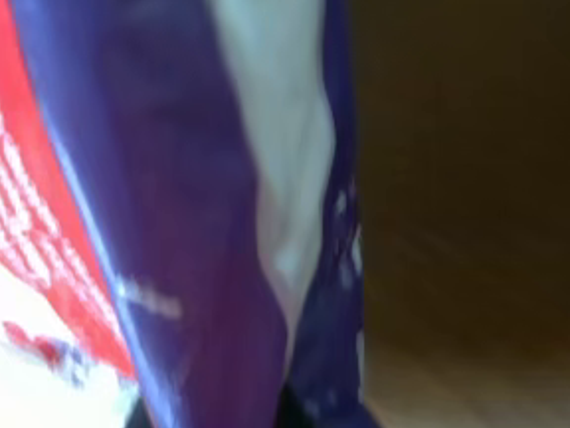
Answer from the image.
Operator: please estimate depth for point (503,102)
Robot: approximately 153 millimeters
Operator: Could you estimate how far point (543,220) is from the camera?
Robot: approximately 147 millimeters
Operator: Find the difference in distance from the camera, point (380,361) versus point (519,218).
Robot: approximately 25 millimeters
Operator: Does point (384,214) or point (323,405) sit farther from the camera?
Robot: point (384,214)
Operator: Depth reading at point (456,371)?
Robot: approximately 161 millimeters
